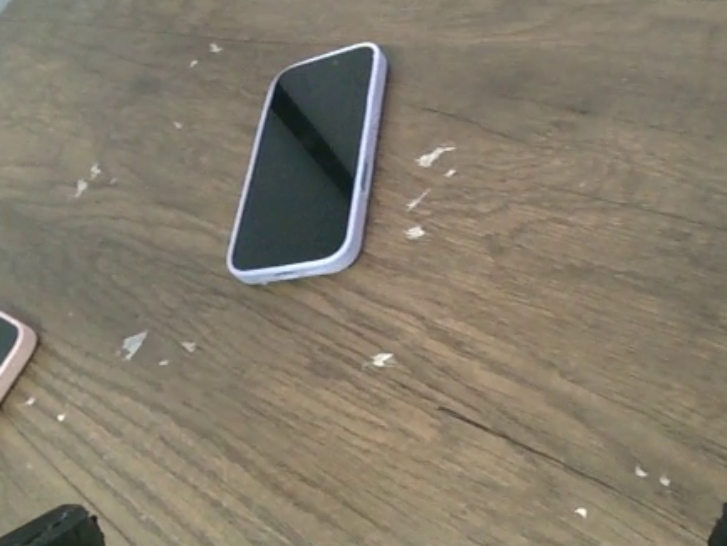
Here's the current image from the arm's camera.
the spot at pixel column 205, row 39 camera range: 50.5 centimeters
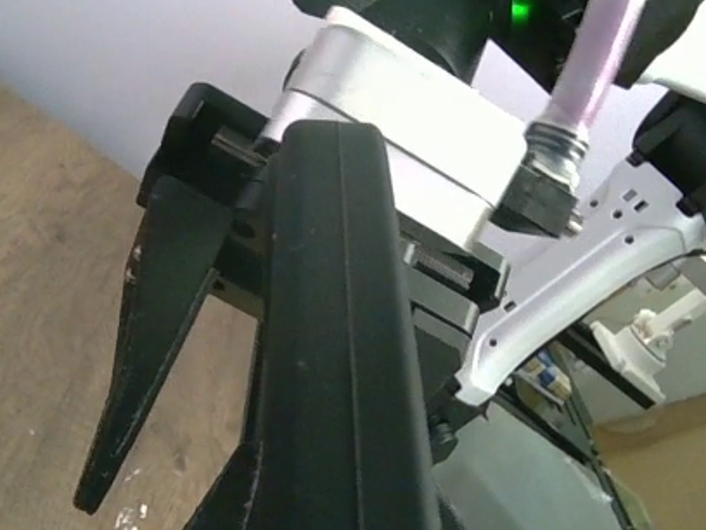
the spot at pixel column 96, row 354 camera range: 48.2 centimeters
